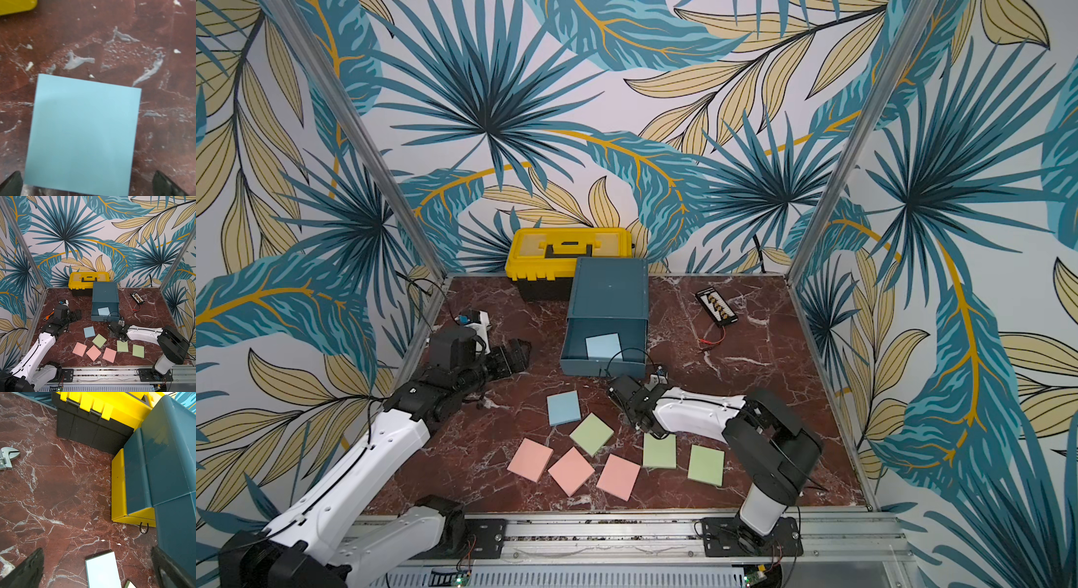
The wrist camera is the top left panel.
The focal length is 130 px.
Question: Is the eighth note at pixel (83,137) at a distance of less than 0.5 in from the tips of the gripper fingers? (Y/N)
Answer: N

